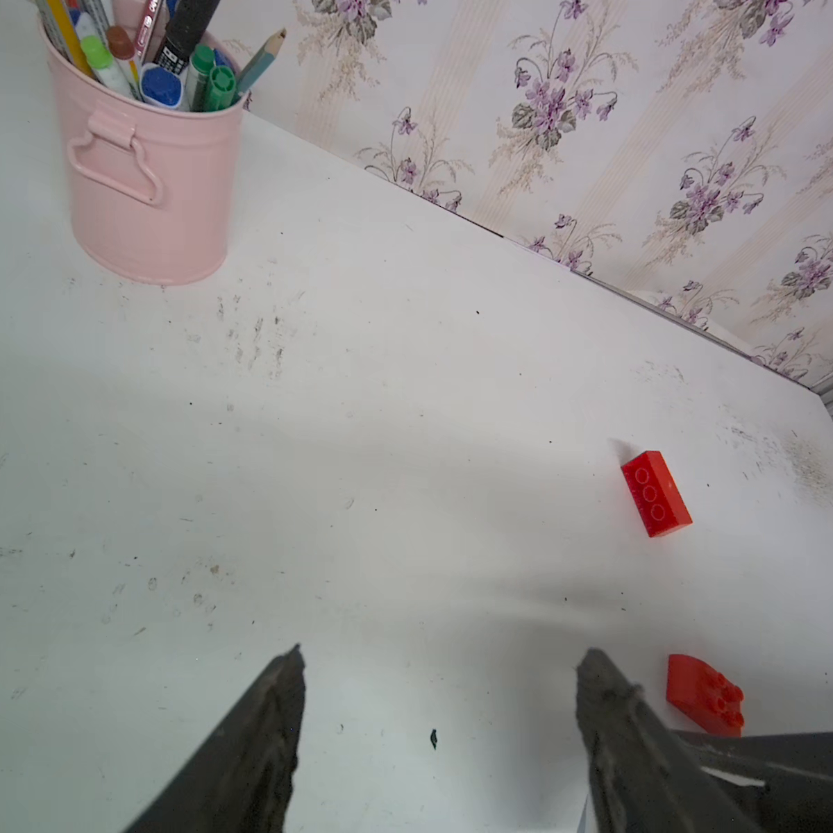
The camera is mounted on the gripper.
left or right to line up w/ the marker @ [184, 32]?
left

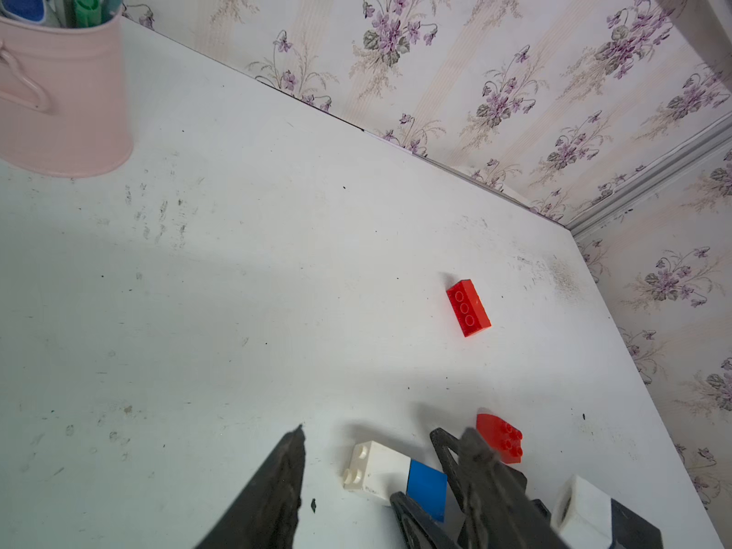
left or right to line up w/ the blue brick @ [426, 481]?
right

